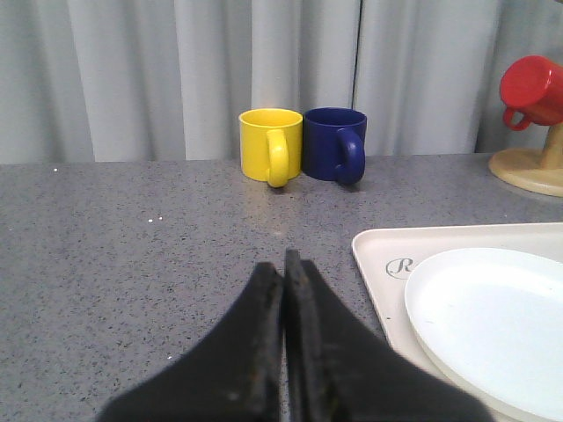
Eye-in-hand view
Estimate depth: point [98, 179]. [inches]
23.9
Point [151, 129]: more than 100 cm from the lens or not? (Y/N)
N
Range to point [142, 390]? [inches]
2.4
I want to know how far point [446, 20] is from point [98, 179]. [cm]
53.5
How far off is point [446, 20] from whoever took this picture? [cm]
60.7
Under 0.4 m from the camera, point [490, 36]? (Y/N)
N
